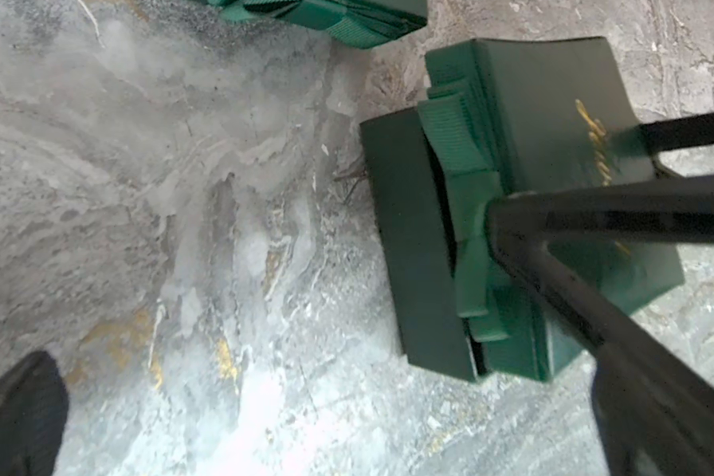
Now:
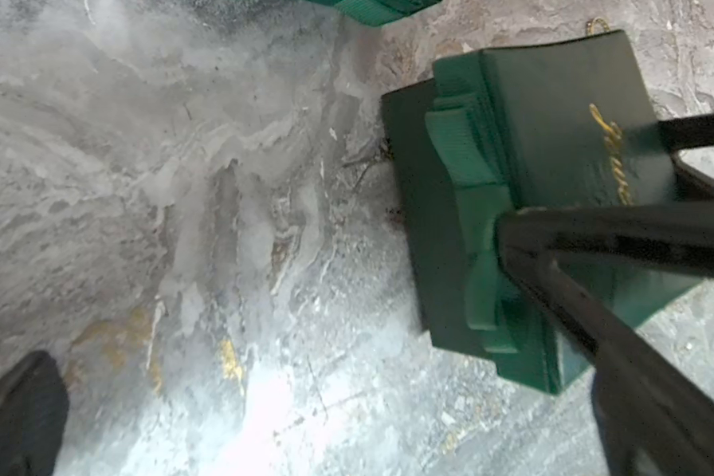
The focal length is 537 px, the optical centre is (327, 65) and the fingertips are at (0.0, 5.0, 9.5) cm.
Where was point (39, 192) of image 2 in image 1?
[52, 201]
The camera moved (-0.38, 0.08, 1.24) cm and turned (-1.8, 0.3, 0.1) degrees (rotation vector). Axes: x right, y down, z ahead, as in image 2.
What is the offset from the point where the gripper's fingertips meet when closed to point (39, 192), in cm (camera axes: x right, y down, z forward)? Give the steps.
In image 1: (52, 201)
Lens distortion: small, but non-square pixels can throw off triangulation
Depth ≈ 12.9 cm
Right of the camera ≈ -6.9 cm
Down from the camera ≈ 2.8 cm
Offset = (right, down, depth) - fingertips = (-6.9, 2.8, 12.9) - (0.0, 5.0, 9.5) = (-6.9, -2.2, 3.4) cm
Would closing now pinch that exact spot? no
